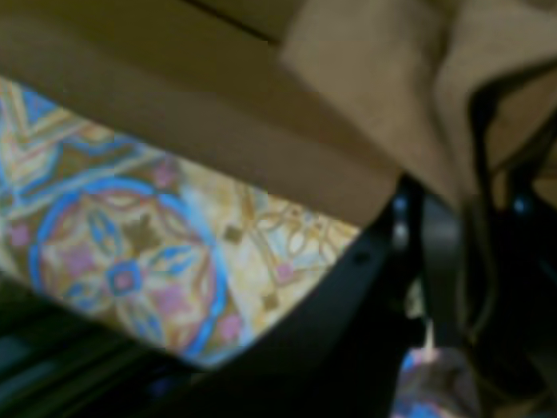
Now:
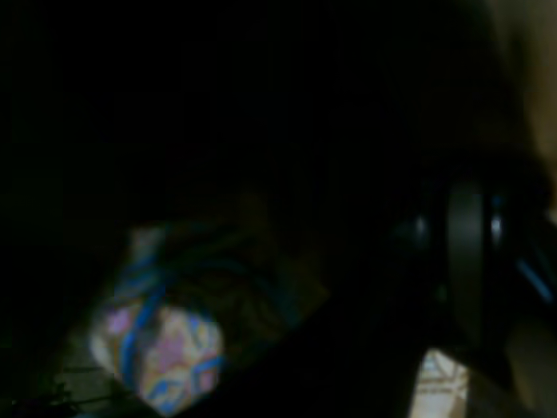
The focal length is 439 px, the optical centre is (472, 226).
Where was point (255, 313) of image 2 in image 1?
[162, 225]
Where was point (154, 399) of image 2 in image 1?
[70, 299]
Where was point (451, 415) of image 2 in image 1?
hidden
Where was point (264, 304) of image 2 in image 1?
[171, 217]
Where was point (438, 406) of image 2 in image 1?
hidden
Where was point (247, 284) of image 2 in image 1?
[151, 201]
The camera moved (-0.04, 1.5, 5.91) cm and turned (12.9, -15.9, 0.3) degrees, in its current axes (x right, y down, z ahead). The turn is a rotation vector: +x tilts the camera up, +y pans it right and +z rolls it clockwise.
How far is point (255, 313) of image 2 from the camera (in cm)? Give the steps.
In image 1: (162, 225)
Lens distortion: small
With the camera's turn undone = (162, 225) rotated by (-12.9, 15.9, -0.3) degrees = (314, 320)
Shift in x = 314 - 255 = 59 px
Pixels from centre = 314 - 472 = -158 px
Depth = (focal length * move right - pixels from centre * move ahead) / shift = (439 * (-0.04) - (-158) * 5.91) / 59 = (-17.56 - (-933.78)) / 59 = 916.22 / 59 = 15.5 cm
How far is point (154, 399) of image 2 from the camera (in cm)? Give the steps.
In image 1: (70, 299)
Lens distortion: small
With the camera's turn undone = (70, 299) rotated by (-12.9, 15.9, -0.3) degrees = (238, 385)
Shift in x = 238 - 154 = 84 px
Pixels from centre = 238 - 472 = -234 px
Depth = (focal length * move right - pixels from centre * move ahead) / shift = (439 * (-0.04) - (-234) * 5.91) / 84 = (-17.56 - (-1382.94)) / 84 = 1365.38 / 84 = 16.3 cm
